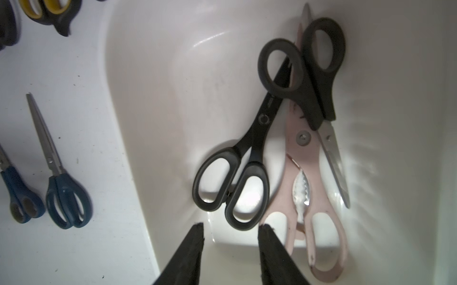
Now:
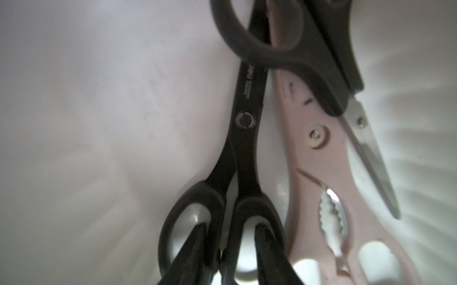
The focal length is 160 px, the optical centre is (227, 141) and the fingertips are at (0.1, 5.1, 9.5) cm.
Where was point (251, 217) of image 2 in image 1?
[252, 176]
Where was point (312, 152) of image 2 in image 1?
[298, 146]
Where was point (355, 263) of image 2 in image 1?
[308, 222]
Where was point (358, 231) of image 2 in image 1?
[315, 203]
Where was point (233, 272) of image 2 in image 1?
[233, 207]
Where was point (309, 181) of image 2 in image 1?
[292, 163]
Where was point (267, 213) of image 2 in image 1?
[262, 177]
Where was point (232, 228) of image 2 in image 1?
[239, 180]
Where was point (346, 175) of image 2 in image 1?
[315, 165]
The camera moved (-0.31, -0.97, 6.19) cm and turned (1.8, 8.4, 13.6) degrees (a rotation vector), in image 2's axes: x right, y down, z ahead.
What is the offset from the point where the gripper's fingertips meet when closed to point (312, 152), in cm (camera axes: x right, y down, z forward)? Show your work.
Same point in image 1: (298, 146)
Lens distortion: small
Corrected for the turn = (298, 146) rotated by (-1.8, -8.4, -13.6) degrees = (271, 137)
Disparity in x = 271 - 312 = -41 px
Pixels from centre = 271 - 227 = 44 px
Depth = (focal length × move right - pixels from centre × move ahead) / disparity = (160 × (-0.31) - 44 × 6.19) / (-41) = (-49.6 - 272.36) / (-41) = -321.96 / (-41) = 7.9 cm
Right of the camera = (x - centre x) × depth / focal length = (312 - 227) × 7.9 / 160 = 4.2 cm
Down from the camera = (y - centre y) × depth / focal length = (152 - 141) × 7.9 / 160 = 0.5 cm
Offset = (right, down, depth) - fingertips = (4.2, 0.5, 7.9) - (0.1, 5.1, 9.5) = (4.1, -4.6, -1.6) cm
Between the fingers? no
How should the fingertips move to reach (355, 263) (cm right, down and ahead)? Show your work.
Same point in image 1: (308, 222)
Lens distortion: small
Corrected for the turn = (308, 222) rotated by (-1.8, -8.4, -13.6) degrees = (297, 205)
Disparity in x = 297 - 355 = -58 px
Pixels from centre = 297 - 227 = 70 px
Depth = (focal length × move right - pixels from centre × move ahead) / disparity = (160 × (-0.31) - 70 × 6.19) / (-58) = (-49.6 - 433.3) / (-58) = -482.9 / (-58) = 8.3 cm
Right of the camera ≈ 6.7 cm
Down from the camera ≈ 5.9 cm
Offset = (right, down, depth) - fingertips = (6.7, 5.9, 8.3) - (0.1, 5.1, 9.5) = (6.6, 0.8, -1.2) cm
Between the fingers? no
